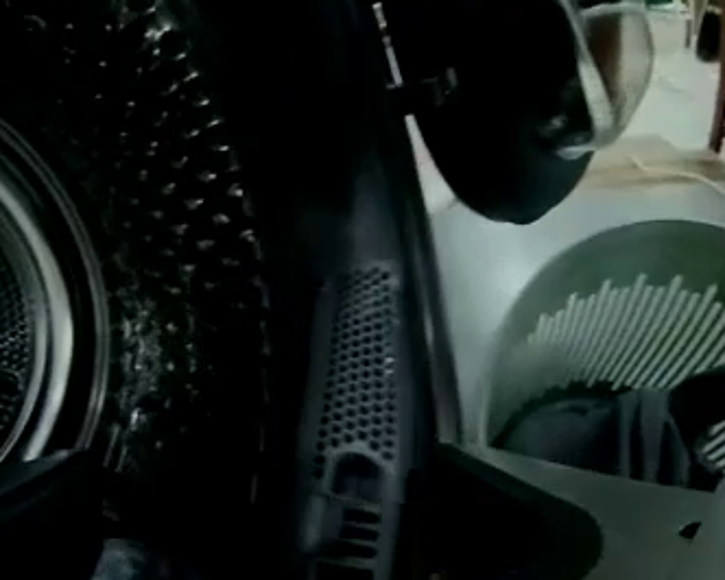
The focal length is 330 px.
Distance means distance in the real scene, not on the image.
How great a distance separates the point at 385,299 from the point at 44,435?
1.447 feet

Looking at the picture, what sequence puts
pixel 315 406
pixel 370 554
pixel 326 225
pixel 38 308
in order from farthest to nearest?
pixel 38 308 → pixel 326 225 → pixel 315 406 → pixel 370 554

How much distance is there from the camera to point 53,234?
12.09 inches

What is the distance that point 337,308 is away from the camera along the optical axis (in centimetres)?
20.5

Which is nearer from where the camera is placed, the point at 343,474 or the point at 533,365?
the point at 343,474

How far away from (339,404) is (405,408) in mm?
38

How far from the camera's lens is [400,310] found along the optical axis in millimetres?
205

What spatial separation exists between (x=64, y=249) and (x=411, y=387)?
45.5 cm

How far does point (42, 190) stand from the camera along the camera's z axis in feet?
0.938

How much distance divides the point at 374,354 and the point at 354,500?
8.0 centimetres

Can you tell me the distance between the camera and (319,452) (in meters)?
0.153

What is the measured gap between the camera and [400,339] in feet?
0.657

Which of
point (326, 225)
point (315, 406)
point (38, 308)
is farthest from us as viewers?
point (38, 308)

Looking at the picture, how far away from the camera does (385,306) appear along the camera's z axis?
0.672 ft

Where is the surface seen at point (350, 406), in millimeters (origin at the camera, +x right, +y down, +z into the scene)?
(-5, 62, 172)

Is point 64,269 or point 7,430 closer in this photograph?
point 7,430

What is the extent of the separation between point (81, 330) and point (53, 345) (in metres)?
0.045

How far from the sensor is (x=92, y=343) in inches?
13.94

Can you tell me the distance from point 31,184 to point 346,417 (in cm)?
45.9

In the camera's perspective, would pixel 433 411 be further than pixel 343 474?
Yes

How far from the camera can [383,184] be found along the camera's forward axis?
0.199 m

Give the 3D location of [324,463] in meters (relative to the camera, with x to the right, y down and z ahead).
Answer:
(-0.015, 0.084, 0.150)

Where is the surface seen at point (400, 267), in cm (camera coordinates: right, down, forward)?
(2.4, -1.4, 21.1)
